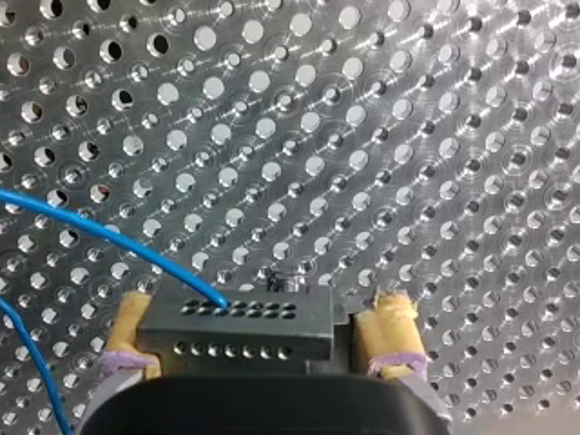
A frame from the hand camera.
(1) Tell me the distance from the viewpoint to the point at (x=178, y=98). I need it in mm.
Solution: Approximately 244 millimetres
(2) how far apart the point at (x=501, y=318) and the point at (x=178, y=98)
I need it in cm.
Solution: Approximately 20.0 centimetres
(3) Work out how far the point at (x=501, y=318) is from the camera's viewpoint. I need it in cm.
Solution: Approximately 29.5 centimetres
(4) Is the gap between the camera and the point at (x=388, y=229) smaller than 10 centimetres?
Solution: No
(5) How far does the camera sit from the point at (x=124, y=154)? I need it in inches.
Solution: Approximately 9.8 inches
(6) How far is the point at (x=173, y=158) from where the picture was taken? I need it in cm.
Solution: Approximately 25.1 centimetres
